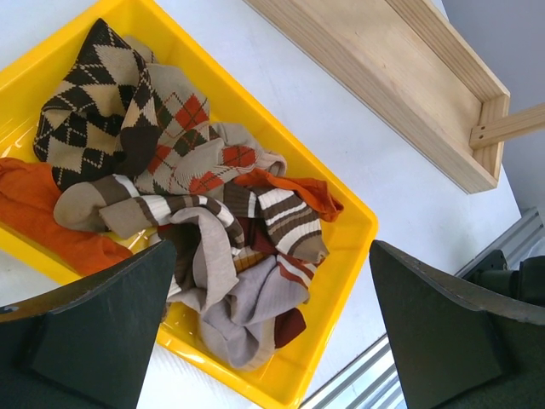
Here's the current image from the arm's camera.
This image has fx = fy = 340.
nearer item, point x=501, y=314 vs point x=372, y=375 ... point x=501, y=314
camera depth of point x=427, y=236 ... 0.551 m
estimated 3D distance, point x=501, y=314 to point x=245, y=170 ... 0.290 m
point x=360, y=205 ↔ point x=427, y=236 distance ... 0.215 m
